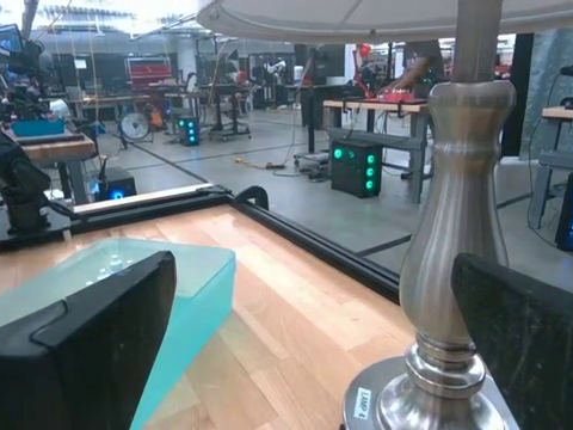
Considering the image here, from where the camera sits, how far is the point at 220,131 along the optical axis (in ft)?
18.750

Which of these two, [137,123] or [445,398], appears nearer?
[445,398]

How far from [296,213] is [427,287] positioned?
10.582 ft

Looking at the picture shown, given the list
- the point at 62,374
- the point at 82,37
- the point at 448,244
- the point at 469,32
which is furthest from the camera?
the point at 82,37

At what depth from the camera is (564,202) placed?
2652mm

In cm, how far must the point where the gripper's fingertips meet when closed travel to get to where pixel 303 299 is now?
37.2

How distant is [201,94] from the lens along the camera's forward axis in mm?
5212

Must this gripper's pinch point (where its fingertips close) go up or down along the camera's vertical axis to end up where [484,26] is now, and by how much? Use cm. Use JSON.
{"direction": "up", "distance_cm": 10.6}

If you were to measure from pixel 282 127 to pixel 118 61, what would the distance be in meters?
2.349

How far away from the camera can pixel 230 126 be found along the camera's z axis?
19.311 ft

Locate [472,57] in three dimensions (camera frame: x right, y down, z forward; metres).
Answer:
(0.088, -0.074, 0.184)

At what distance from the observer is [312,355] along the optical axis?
0.375m

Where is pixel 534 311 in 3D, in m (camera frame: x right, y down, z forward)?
(0.048, 0.019, 0.076)

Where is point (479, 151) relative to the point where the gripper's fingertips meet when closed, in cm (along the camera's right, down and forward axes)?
(8.7, -5.1, 8.4)

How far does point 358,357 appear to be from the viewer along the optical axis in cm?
37.0

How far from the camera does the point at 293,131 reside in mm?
5554

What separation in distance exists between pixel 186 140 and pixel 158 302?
564.2cm

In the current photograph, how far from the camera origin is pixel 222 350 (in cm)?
38.2

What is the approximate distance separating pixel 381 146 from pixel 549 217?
149.3cm

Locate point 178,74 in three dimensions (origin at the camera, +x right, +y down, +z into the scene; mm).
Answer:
(-1446, -1871, 5119)

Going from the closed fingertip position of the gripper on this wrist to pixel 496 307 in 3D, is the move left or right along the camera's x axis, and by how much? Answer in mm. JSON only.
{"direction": "right", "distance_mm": 39}

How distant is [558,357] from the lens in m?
0.070

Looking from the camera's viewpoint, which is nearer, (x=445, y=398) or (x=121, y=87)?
(x=445, y=398)

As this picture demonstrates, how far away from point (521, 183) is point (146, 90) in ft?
14.816

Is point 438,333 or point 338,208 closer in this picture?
point 438,333

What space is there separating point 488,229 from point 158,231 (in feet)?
1.971

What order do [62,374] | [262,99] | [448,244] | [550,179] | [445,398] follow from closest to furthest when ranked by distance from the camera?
[62,374] → [448,244] → [445,398] → [550,179] → [262,99]
